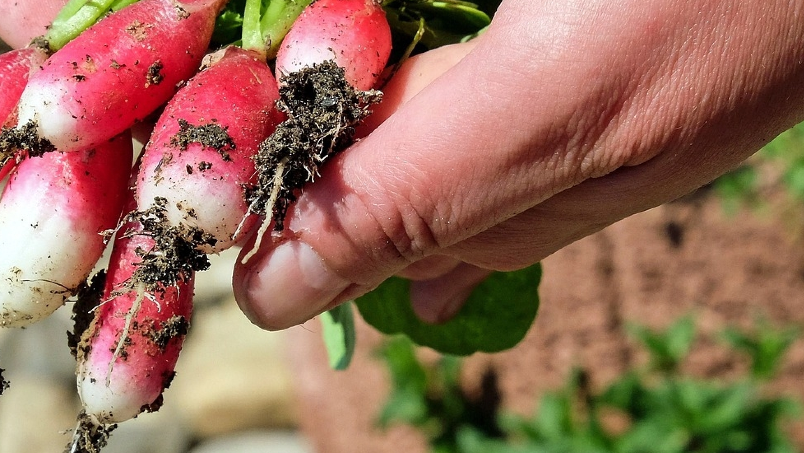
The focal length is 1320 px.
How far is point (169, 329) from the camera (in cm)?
25.0
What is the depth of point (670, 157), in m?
0.23
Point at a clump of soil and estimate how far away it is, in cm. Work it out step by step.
Location: (307, 134)
Edge pixels: (258, 212), (343, 71)
Size in pixels = √((343 − 258)² + (212 − 71)²) = 165 px
True size ≈ 2.9 cm
Depth = focal length × true size ÷ size in pixels = 1320 × 2.9 ÷ 165 = 23.2 cm
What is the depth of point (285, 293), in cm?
24.6
